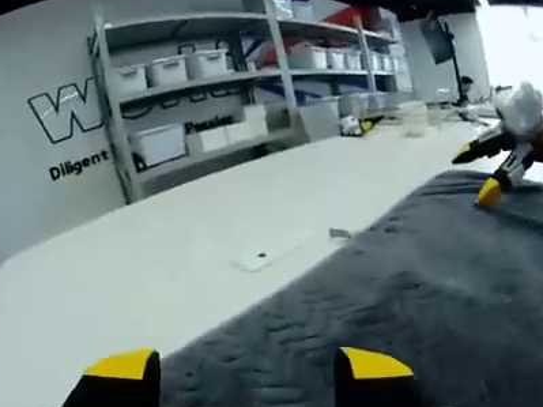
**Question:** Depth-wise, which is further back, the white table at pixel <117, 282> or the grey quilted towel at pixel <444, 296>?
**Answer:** The white table

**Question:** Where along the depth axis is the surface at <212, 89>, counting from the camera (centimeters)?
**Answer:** 271.4 centimeters

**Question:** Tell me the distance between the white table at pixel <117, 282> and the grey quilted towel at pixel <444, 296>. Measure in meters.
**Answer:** 0.395 meters

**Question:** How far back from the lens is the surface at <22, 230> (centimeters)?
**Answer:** 165.9 centimeters

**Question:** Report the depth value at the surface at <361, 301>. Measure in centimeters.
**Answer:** 23.3 centimeters

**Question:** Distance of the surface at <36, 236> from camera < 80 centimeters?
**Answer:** Nope

